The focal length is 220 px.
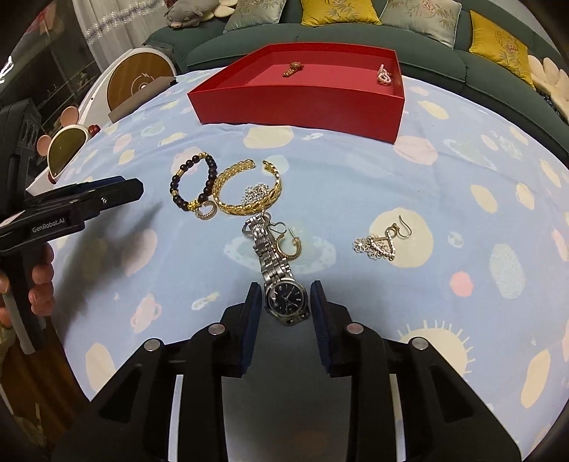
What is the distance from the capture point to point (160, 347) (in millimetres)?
64

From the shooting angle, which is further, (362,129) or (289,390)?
(362,129)

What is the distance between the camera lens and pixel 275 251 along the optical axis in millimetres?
139

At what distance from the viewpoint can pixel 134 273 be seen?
0.152 m

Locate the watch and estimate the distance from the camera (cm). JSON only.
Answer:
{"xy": [286, 302], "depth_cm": 11.9}

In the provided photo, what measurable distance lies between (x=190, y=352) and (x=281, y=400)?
0.069 meters

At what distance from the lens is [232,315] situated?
0.091 m

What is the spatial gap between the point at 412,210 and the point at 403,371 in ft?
0.390

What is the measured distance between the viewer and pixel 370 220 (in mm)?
145

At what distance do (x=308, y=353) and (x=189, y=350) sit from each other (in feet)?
0.228

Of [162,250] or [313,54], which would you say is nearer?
[162,250]

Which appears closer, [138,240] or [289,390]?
[289,390]

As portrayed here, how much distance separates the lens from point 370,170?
168mm

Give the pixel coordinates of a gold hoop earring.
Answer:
(289, 245)

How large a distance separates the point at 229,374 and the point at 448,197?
0.192m

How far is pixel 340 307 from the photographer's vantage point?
95mm

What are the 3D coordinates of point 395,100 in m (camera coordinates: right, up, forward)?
(0.093, 0.108, 0.141)

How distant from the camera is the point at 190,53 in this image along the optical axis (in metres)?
0.877

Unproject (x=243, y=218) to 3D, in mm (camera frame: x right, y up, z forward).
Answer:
(-31, 9, 162)
